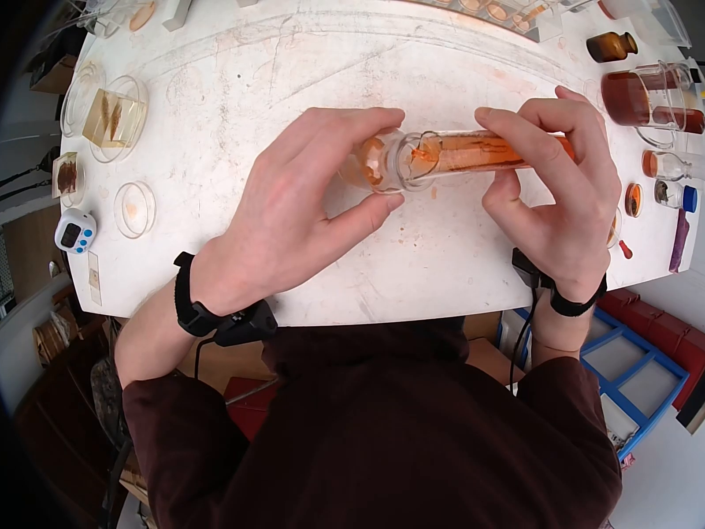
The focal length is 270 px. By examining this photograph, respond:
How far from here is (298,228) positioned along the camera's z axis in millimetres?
161

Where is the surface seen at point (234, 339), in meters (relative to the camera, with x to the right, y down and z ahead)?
(-0.116, 0.072, 0.239)

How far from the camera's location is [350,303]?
276mm

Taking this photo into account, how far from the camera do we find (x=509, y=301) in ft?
0.958

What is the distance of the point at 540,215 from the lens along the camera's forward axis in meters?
0.143

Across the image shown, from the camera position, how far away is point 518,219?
14.6 centimetres

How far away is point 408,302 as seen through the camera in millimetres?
281

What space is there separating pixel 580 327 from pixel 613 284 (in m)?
0.219

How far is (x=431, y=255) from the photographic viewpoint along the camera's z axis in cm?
26.5

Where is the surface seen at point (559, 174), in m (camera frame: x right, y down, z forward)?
(0.103, -0.046, 0.102)

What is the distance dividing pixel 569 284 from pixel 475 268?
118mm

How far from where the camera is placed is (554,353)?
286 millimetres

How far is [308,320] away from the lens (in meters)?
0.280

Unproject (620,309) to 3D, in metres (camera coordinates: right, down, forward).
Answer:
(1.297, 0.240, 0.818)

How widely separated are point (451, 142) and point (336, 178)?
0.394 feet

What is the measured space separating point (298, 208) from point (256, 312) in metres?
0.123
